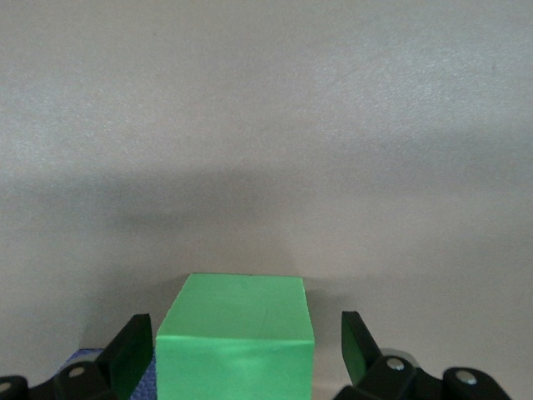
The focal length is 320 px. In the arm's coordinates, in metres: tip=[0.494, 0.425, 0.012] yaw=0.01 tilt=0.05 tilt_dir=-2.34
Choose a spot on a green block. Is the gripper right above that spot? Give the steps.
Green block: pixel (235, 337)
Where the gripper would land: (247, 318)
Error right in the image ≈ 0.001 m
Error up in the image ≈ 0.019 m, ignoring height (the point only appears below the landing spot because of the viewpoint)
Image right, in the arm's axes = (cos(yaw), sin(yaw)) = (cos(0.01), sin(0.01)) = (1.000, 0.010)
Image up, in the arm's axes = (-sin(yaw), cos(yaw)) = (-0.010, 1.000)
Move = error right * image right + error up * image up = 0.001 * (1.000, 0.010) + 0.019 * (-0.010, 1.000) = (0.001, 0.019) m
Goal = tip + move = (0.494, 0.425) + (0.001, 0.019) = (0.495, 0.444) m
Length of the move = sqrt(0.001^2 + 0.019^2) = 0.019 m
Lined up (within 0.02 m)? 0.019 < 0.02, so yes
